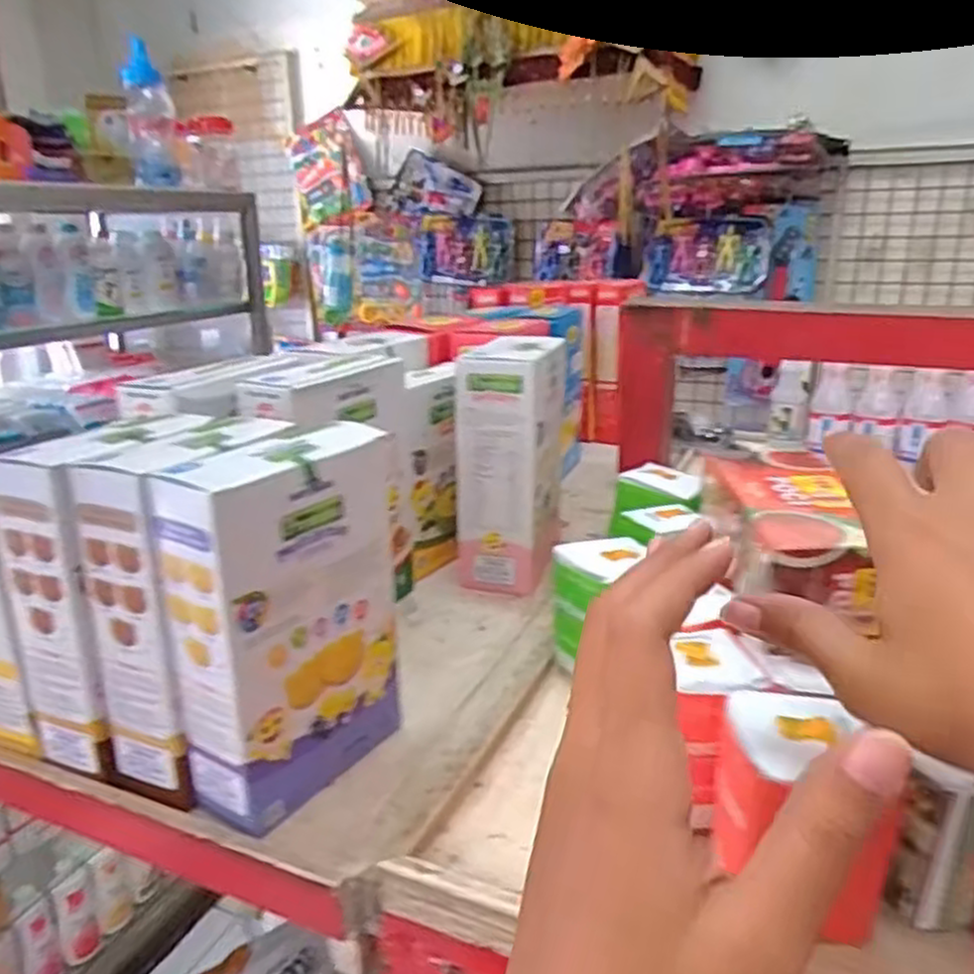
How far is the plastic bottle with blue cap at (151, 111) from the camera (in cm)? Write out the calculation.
Endpoints: (139, 37), (159, 188)
Actual size ≈ 31.3 cm
Size in pixels = √((159 - 139)² + (188 - 37)²) = 152 px
Focal length ≈ 770 px
Depth = focal length × actual size / size in pixels = 770 × 31.3 / 152 = 158.6 cm
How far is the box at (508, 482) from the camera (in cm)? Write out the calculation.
Endpoints: (508, 336), (508, 595)
Actual size ≈ 19.1 cm
Size in pixels = 595 - 336 = 259 px
Depth = focal length × actual size / size in pixels = 770 × 19.1 / 259 = 56.8 cm
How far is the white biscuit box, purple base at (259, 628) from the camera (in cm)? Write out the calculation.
Endpoints: (212, 455), (264, 836)
Actual size ≈ 17.4 cm
Size in pixels = √((264 - 212)² + (836 - 455)²) = 385 px
Depth = focal length × actual size / size in pixels = 770 × 17.4 / 385 = 34.8 cm
